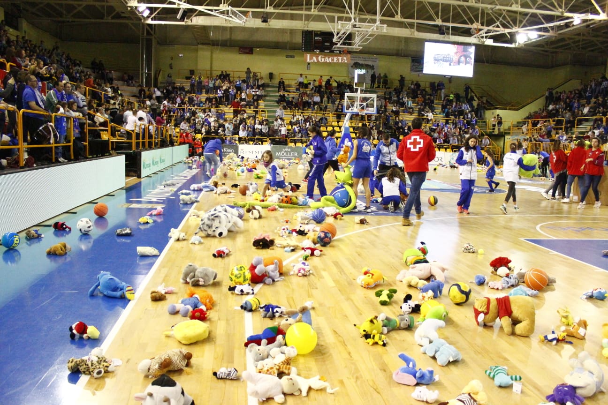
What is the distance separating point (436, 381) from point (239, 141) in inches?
1045

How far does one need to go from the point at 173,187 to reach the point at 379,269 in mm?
8928

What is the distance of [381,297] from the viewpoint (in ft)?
15.7

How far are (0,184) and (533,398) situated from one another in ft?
22.0

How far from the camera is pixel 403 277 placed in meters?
5.48

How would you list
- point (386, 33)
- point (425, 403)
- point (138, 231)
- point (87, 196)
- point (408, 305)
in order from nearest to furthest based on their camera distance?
point (425, 403)
point (408, 305)
point (138, 231)
point (87, 196)
point (386, 33)

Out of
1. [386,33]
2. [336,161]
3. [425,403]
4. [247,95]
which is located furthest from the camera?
[247,95]

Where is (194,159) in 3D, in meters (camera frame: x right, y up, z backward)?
(-5.50, 2.18, -23.55)

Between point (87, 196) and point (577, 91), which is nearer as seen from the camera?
point (87, 196)

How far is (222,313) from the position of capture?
4402 mm

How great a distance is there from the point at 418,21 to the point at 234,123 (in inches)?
488

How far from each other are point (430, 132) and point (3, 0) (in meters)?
26.2

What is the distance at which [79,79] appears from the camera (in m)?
22.4

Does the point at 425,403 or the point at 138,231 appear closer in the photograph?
the point at 425,403

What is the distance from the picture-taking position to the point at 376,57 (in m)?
39.0

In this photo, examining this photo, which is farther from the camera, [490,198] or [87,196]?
[490,198]

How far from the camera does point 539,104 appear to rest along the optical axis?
39188 millimetres

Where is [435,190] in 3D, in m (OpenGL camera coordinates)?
(4.37, 0.41, -15.65)

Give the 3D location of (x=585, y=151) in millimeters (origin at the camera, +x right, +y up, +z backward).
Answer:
(7456, 1362, -12438)

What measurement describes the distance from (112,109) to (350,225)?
12.7 m

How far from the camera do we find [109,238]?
23.2 ft

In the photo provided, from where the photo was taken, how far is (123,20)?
30078 millimetres

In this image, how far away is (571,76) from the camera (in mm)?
39000
